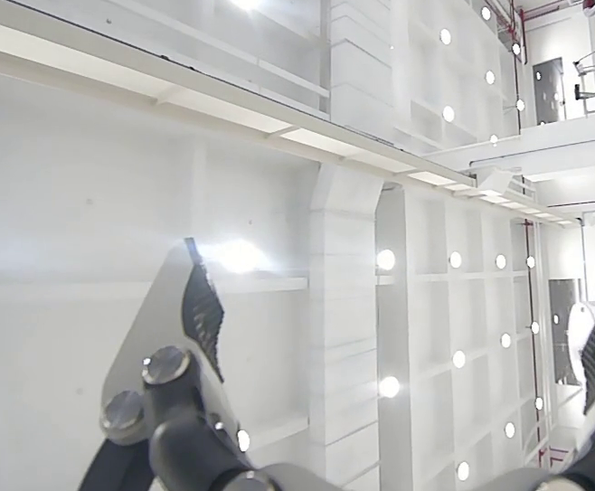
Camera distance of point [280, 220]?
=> Roughly 5.46 meters.
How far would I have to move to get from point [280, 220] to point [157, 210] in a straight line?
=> Roughly 1.41 meters.
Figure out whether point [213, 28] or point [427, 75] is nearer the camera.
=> Point [213, 28].
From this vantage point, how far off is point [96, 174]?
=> Roughly 4.46 meters.
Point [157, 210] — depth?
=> Roughly 4.79 meters.
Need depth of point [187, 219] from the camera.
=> Roughly 4.95 meters.
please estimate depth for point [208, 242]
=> Roughly 4.96 meters.
